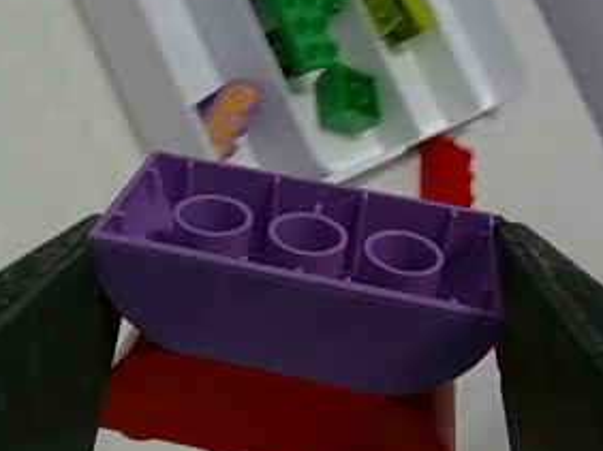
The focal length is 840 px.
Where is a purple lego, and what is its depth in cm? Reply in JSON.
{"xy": [238, 266], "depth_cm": 12.3}
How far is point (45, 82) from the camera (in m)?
0.380
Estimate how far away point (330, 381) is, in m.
0.133
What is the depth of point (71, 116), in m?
0.383
